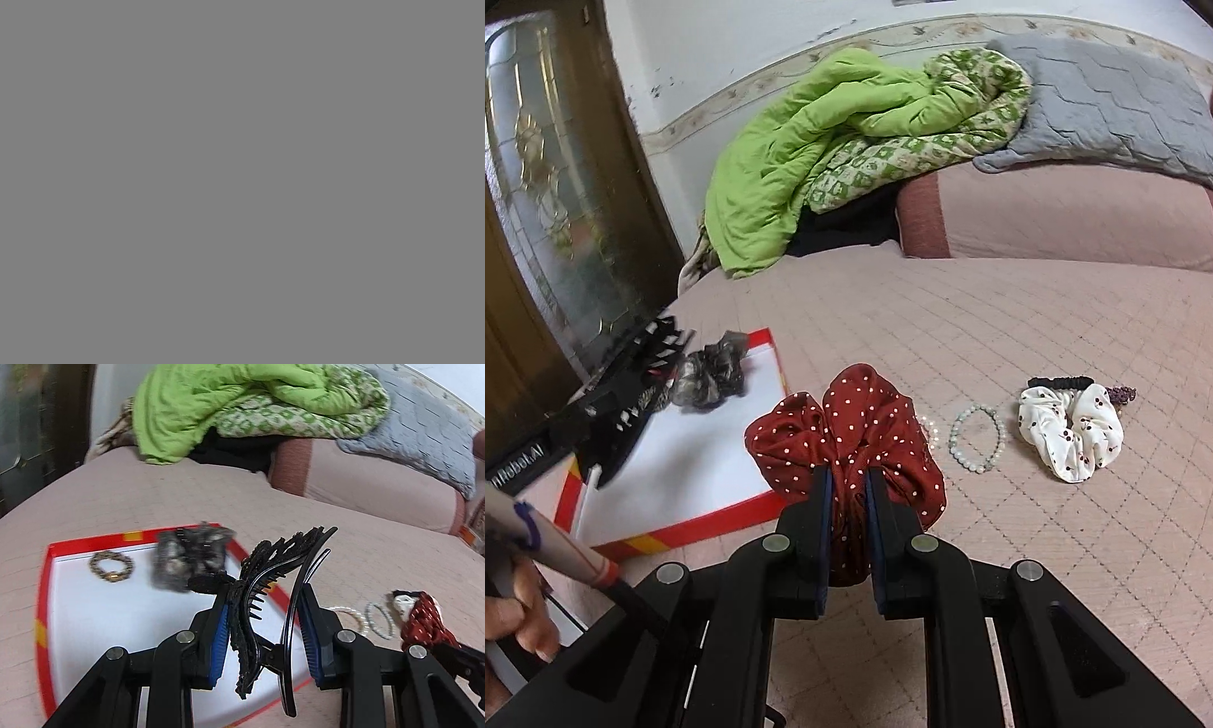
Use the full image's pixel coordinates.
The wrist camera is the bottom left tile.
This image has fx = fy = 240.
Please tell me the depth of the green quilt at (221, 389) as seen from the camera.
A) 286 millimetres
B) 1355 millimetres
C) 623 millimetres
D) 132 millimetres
C
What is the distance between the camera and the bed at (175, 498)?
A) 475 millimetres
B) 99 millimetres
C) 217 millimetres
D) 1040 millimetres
A
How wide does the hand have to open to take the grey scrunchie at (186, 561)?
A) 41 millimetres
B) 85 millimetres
B
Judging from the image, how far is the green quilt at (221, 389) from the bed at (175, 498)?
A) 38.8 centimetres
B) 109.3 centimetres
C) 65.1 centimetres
A
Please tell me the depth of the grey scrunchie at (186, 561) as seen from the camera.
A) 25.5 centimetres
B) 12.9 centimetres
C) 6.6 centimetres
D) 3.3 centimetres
A
